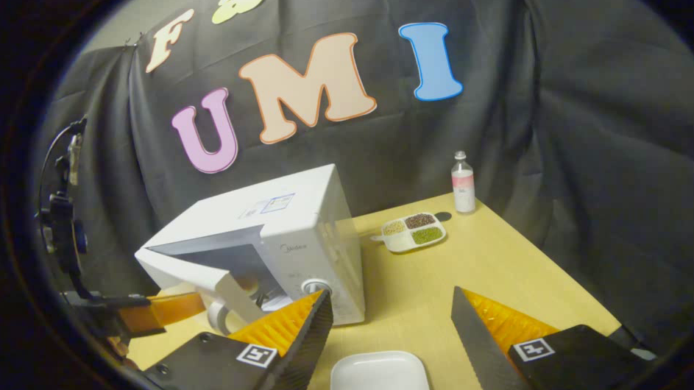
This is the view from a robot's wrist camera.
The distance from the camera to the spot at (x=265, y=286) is 459 millimeters.
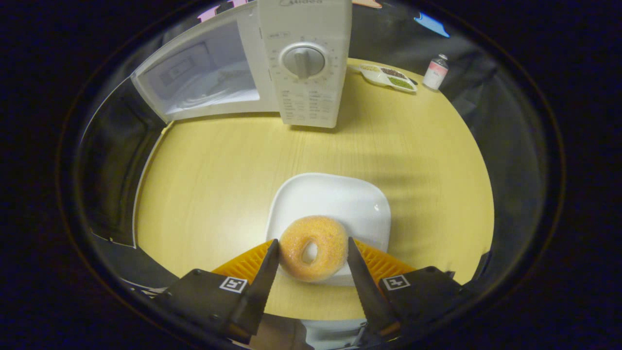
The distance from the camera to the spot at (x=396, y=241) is 157 millimeters.
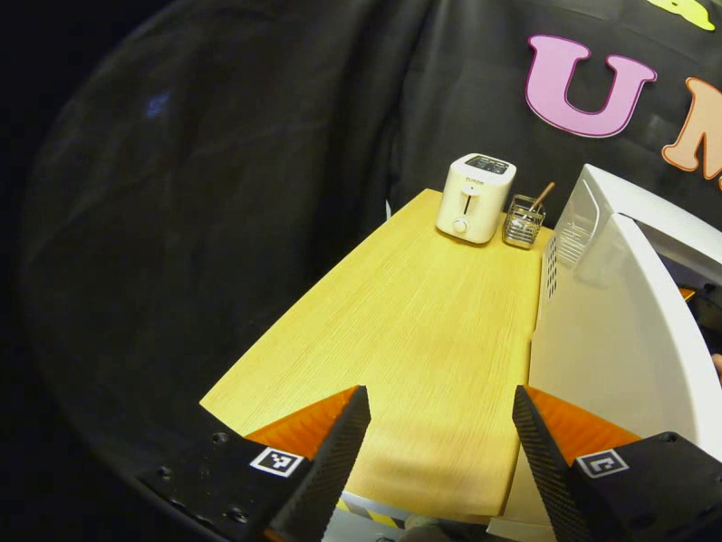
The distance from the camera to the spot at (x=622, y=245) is 176 millimeters.
